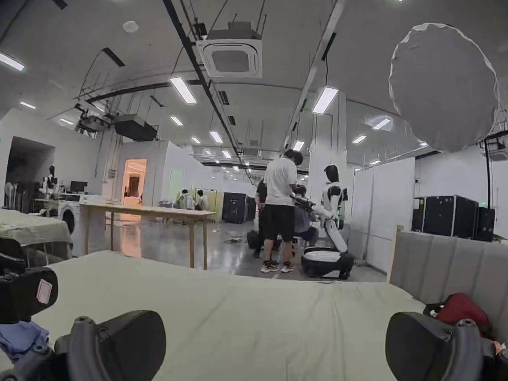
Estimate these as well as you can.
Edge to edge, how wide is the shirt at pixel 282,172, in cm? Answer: 44.2 centimeters
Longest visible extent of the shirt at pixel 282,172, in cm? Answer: 63.9 centimeters
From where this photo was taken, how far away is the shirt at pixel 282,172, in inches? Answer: 98.6 inches
